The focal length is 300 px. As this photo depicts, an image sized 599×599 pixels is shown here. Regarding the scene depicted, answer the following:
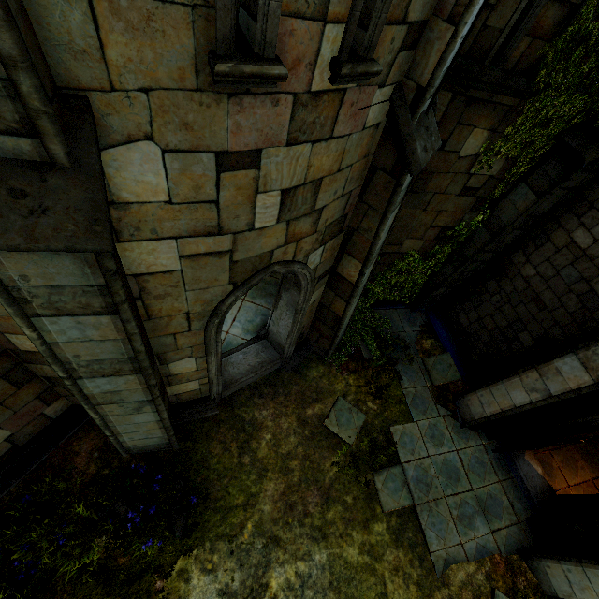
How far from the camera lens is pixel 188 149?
2367 mm

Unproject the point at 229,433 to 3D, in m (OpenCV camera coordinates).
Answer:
(-1.54, 2.96, 6.60)

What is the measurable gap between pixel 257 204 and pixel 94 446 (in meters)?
5.79

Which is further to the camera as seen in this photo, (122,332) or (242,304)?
(242,304)

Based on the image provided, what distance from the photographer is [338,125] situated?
2963 millimetres

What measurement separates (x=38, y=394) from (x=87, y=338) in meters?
3.28

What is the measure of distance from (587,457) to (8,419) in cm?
1274

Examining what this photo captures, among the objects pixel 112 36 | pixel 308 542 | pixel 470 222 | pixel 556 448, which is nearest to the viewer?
pixel 112 36

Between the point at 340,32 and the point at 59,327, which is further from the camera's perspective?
the point at 59,327

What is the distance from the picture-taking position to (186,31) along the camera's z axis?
1.80 meters

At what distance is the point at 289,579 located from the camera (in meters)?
5.38

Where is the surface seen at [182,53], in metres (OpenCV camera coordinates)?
(-0.74, -1.54, 1.88)

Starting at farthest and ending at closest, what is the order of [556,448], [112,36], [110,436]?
[556,448] → [110,436] → [112,36]

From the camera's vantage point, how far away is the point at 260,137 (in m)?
2.54

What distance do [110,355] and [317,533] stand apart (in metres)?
5.37

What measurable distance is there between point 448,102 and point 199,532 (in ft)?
28.2

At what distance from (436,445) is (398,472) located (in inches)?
49.2

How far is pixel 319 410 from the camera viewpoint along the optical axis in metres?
7.25

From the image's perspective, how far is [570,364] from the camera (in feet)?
18.1

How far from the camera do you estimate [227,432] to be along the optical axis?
661cm

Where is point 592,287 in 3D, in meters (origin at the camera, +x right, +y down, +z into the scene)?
(5.70, -0.23, 5.82)

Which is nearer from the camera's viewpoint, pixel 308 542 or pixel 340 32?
pixel 340 32

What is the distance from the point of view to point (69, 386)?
3.49m
